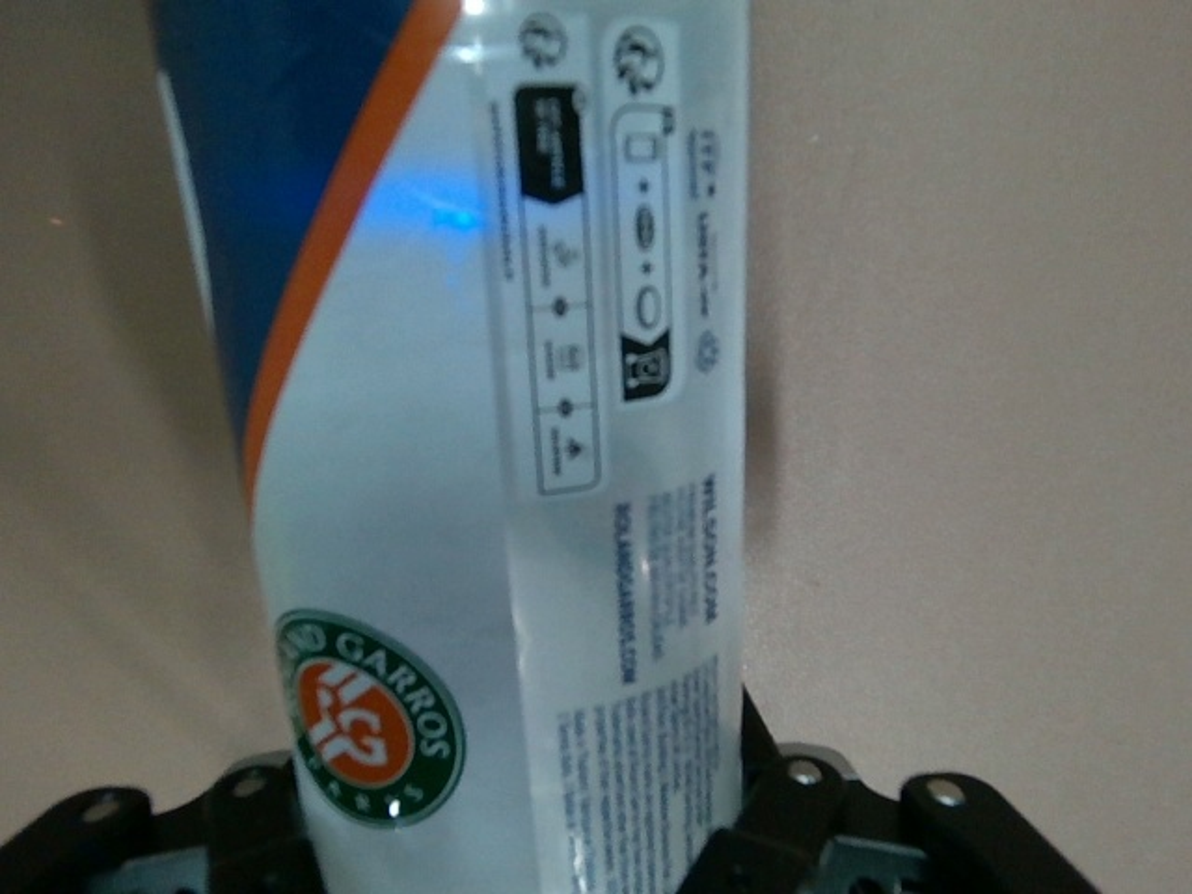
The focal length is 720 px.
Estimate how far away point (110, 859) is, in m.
0.10
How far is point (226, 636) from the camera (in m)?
0.18
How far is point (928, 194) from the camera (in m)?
0.16
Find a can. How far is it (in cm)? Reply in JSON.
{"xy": [466, 213], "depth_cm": 7.4}
